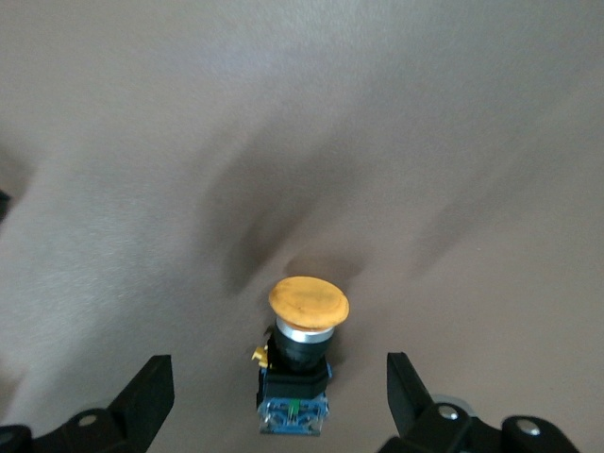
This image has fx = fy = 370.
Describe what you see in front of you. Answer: Between your two black gripper fingers, on a plain greyish surface with soft shadows, is a push button with a yellow-orange round cap, a silver ring, a black body and a clear blue base.
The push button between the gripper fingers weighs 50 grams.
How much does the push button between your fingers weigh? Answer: The push button weighs 50 grams.
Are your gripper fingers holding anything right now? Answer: No, your gripper fingers are open and not holding anything.
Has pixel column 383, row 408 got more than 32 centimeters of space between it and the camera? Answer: No
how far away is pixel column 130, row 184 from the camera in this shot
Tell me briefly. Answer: Its depth is about 16.9 centimeters.
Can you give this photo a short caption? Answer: A push button lies on a plain grey surface between two black gripper fingers.
